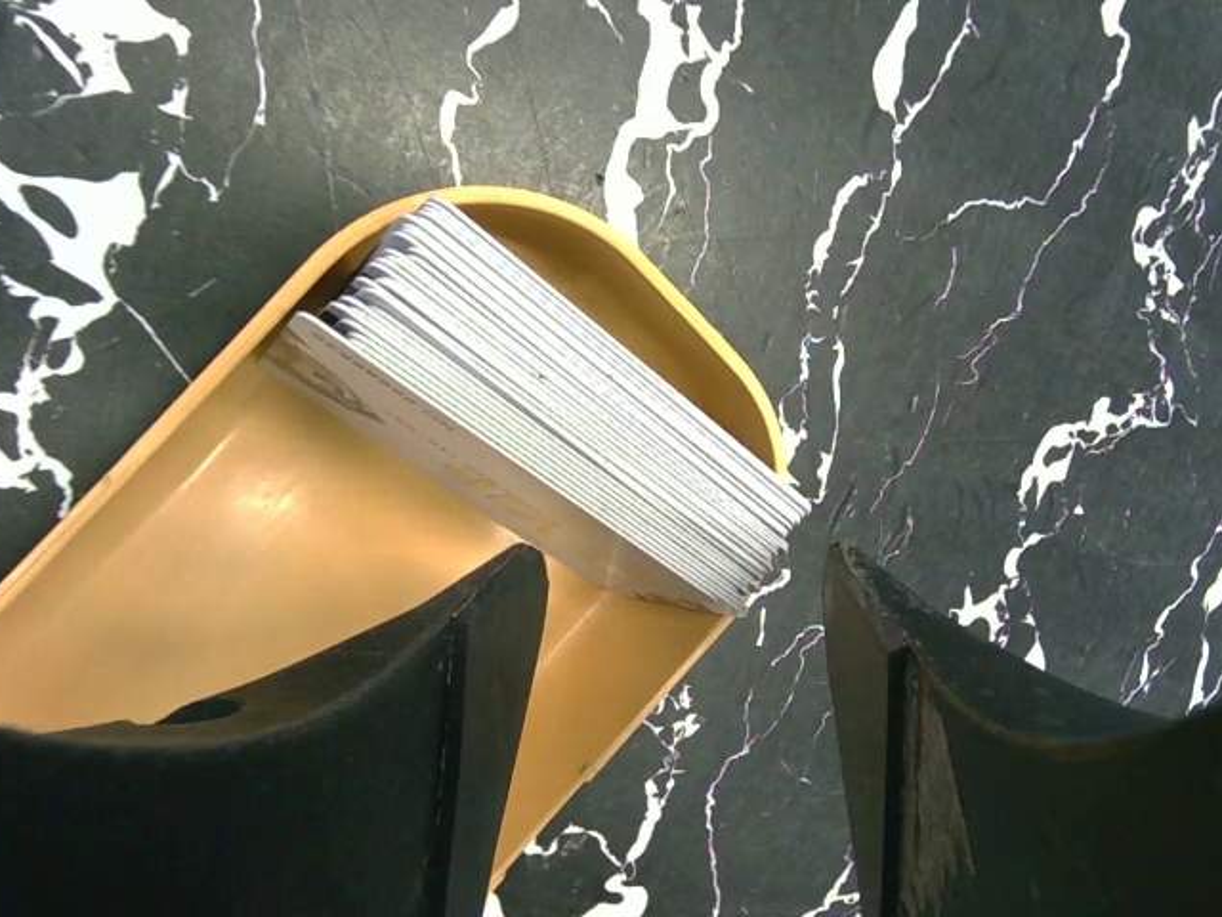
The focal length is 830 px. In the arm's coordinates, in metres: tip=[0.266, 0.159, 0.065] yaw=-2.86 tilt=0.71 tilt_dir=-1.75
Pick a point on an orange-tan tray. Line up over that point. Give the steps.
Orange-tan tray: pixel (197, 574)
Going straight down, the gripper lands at: (677, 564)
Offset right in the picture ≈ -0.085 m
Offset up in the picture ≈ -0.008 m
Picture right, in the arm's axes = (cos(yaw), sin(yaw)) = (cos(-2.86), sin(-2.86)) = (-0.961, -0.278)
Picture up, in the arm's axes = (-sin(yaw), cos(yaw)) = (0.278, -0.961)
Move = offset right · picture right + offset up · picture up = -0.085 · (-0.961, -0.278) + (-0.008) · (0.278, -0.961) = (0.079, 0.031) m
Goal = tip + move = (0.266, 0.159) + (0.079, 0.031) = (0.345, 0.190) m
Distance to move = √(0.079² + 0.031²) = 0.085 m
Lined up before the move (within 0.02 m)? 0.085 ≥ 0.02, so no
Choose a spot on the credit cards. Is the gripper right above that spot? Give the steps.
Credit cards: pixel (560, 430)
Going straight down, the gripper lands at: (677, 564)
Offset right in the picture ≈ -0.022 m
Offset up in the picture ≈ 0.028 m
Picture right, in the arm's axes = (cos(yaw), sin(yaw)) = (cos(-2.86), sin(-2.86)) = (-0.961, -0.278)
Picture up, in the arm's axes = (-sin(yaw), cos(yaw)) = (0.278, -0.961)
Move = offset right · picture right + offset up · picture up = -0.022 · (-0.961, -0.278) + 0.028 · (0.278, -0.961) = (0.029, -0.021) m
Goal = tip + move = (0.266, 0.159) + (0.029, -0.021) = (0.295, 0.138) m
Distance to move = √(0.029² + (-0.021)²) = 0.036 m
Lined up (within 0.02 m)? 0.036 ≥ 0.02, so no
